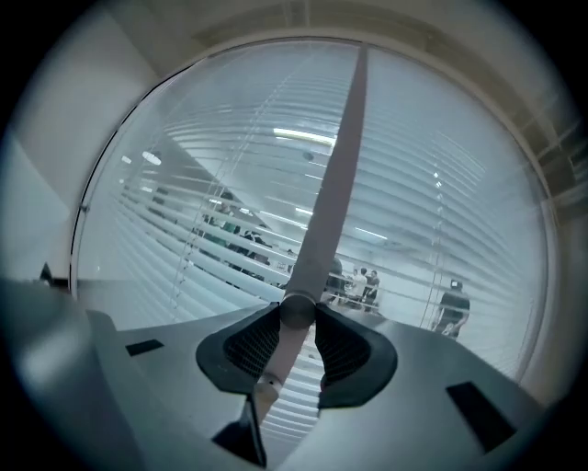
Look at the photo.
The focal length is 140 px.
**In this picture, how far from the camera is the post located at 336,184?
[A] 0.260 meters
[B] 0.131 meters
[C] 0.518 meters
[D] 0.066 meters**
B

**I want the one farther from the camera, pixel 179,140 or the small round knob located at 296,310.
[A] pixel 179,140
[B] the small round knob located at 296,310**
A

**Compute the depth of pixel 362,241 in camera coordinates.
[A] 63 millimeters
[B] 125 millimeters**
B

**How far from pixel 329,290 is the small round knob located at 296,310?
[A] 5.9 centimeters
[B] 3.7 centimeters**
B

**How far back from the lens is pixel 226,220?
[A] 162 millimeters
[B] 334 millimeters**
A

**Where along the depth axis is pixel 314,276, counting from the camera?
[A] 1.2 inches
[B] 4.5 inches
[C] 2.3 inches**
B

